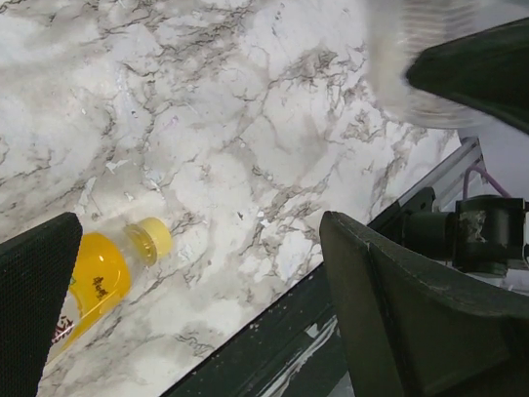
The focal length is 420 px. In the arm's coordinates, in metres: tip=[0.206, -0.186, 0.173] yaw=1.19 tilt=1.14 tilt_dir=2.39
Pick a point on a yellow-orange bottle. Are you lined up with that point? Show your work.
Yellow-orange bottle: at (116, 258)
Going straight down, the gripper lands at: (49, 223)
Offset right in the image: about 0.027 m
Offset up in the image: about -0.022 m
Image right, in the arm's axes = (cos(yaw), sin(yaw)) = (cos(1.19), sin(1.19)) = (0.372, 0.928)
Image up, in the arm's axes = (-sin(yaw), cos(yaw)) = (-0.928, 0.372)
Move = offset right * image right + offset up * image up = 0.027 * (0.372, 0.928) + (-0.022) * (-0.928, 0.372) = (0.030, 0.017) m
Target = tip + move = (0.206, -0.186) + (0.030, 0.017) = (0.236, -0.169) m
Length of the move = sqrt(0.030^2 + 0.017^2) = 0.034 m
Lined up (within 0.02 m)? 0.034 >= 0.02, so no
